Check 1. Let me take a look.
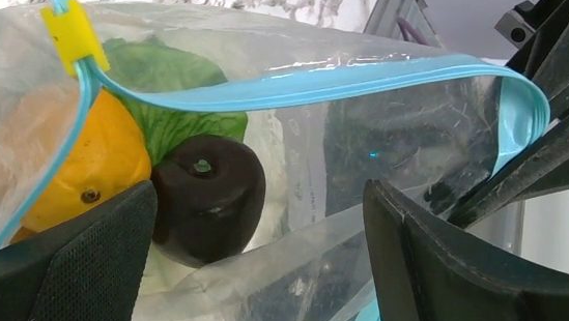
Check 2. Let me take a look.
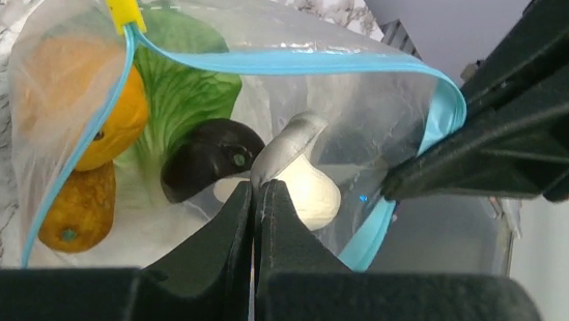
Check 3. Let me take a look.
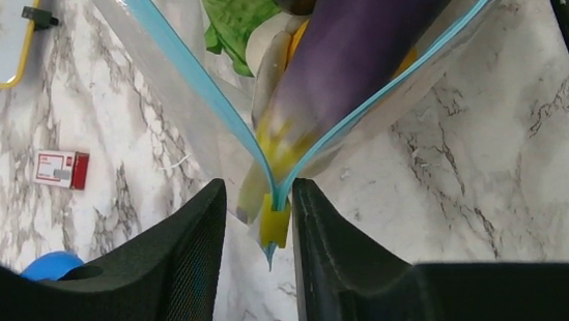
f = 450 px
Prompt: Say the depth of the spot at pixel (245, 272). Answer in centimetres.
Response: About 35.3 centimetres

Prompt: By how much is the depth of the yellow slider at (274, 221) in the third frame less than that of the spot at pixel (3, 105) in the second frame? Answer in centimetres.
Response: 16.1 centimetres

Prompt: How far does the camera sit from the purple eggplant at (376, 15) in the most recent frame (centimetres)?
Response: About 15.4 centimetres

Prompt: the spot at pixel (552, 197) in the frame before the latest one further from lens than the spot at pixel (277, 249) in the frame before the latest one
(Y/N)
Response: Y

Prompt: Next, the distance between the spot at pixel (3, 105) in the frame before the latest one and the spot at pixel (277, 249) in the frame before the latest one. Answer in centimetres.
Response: About 28.8 centimetres

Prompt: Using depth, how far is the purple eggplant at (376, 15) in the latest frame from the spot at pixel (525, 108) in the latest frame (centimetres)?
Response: About 15.8 centimetres

